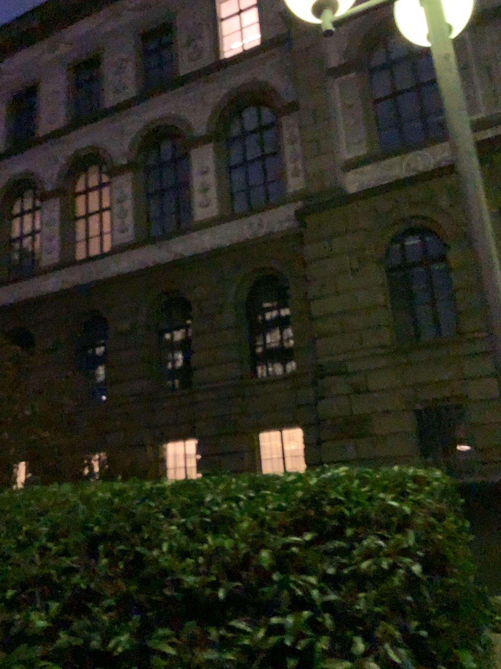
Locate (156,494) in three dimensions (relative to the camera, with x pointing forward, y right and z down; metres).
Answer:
(2.45, -0.41, 0.73)

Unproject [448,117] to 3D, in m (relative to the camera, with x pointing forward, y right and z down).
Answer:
(2.84, 1.01, -1.06)

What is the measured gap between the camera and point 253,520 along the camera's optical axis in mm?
2012

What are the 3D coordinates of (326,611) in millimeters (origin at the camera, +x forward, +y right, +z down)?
(1537, 211, 778)

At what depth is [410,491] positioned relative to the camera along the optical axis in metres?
2.18

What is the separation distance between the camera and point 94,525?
218 cm

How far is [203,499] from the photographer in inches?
90.0

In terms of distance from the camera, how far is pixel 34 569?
76.1 inches

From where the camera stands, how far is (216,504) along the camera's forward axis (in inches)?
87.0

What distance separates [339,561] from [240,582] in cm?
31

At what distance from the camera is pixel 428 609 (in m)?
1.60

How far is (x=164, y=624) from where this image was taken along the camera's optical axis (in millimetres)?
1648

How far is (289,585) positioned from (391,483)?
87 cm

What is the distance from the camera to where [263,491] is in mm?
2273

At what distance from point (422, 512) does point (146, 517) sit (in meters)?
1.03
